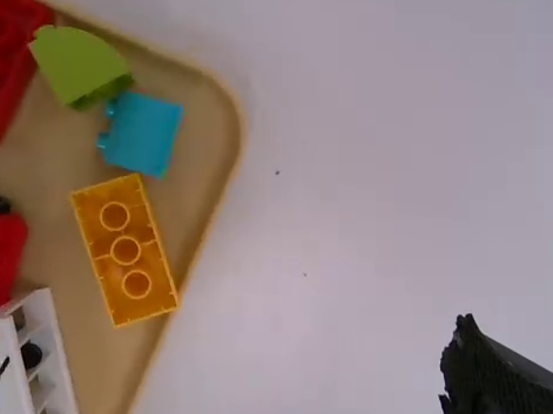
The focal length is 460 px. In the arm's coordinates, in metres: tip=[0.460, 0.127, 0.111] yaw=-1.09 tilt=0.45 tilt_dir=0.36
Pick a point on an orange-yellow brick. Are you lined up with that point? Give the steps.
Orange-yellow brick: at (145, 251)
Going straight down, the gripper lands at: (202, 256)
Offset right in the image ≈ -0.026 m
Offset up in the image ≈ 0.004 m
Image right, in the arm's axes = (cos(yaw), sin(yaw)) = (cos(-1.09), sin(-1.09)) = (0.462, -0.887)
Image up, in the arm's axes = (-sin(yaw), cos(yaw)) = (0.887, 0.462)
Move = offset right * image right + offset up * image up = -0.026 * (0.462, -0.887) + 0.004 * (0.887, 0.462) = (-0.008, 0.025) m
Goal = tip + move = (0.460, 0.127) + (-0.008, 0.025) = (0.452, 0.152) m
Length of the move = sqrt((-0.008)^2 + 0.025^2) = 0.026 m
Lined up (within 0.02 m)? 0.026 >= 0.02, so no
